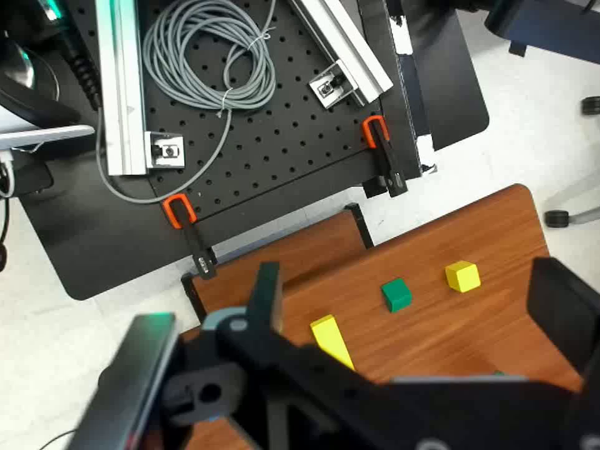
pixel of the black clamped bench ... column 280, row 205
point column 276, row 192 camera distance ... 54.7 cm
